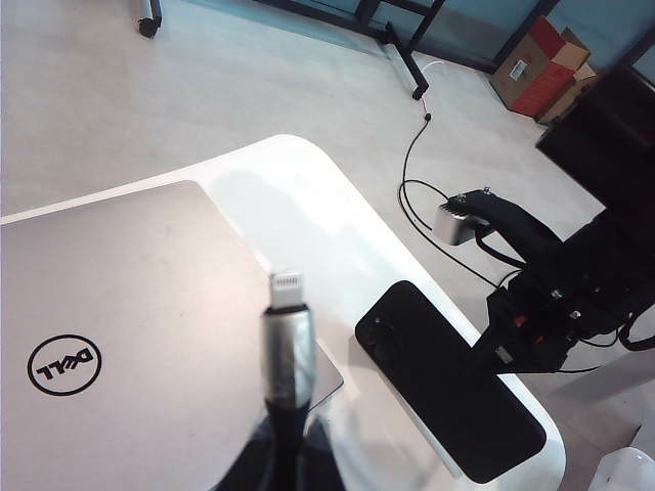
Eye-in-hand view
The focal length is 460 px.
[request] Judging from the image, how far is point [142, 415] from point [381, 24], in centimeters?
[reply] About 267.9 centimeters
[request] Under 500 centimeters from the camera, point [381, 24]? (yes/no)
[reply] Yes
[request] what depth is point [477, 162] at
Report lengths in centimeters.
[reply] About 224.4 centimeters
